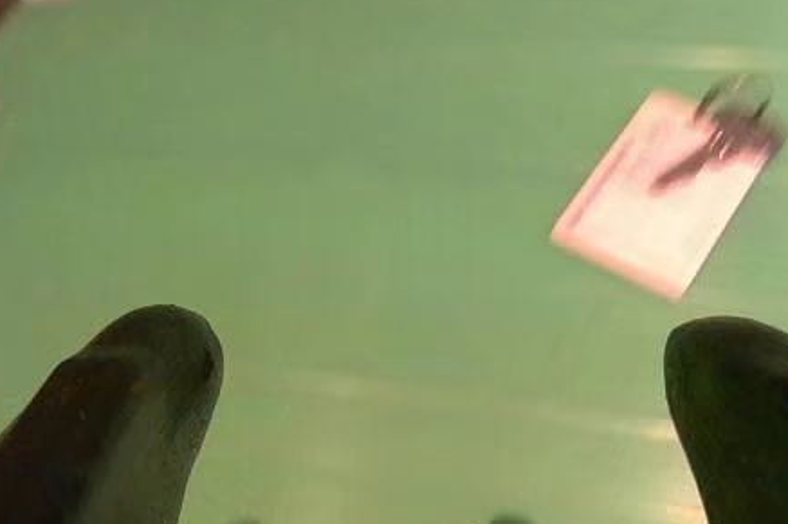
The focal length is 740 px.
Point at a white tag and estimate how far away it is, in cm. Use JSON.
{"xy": [653, 234], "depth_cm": 28.5}
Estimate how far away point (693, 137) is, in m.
0.307
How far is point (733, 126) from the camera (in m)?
0.306
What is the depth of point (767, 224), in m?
0.279
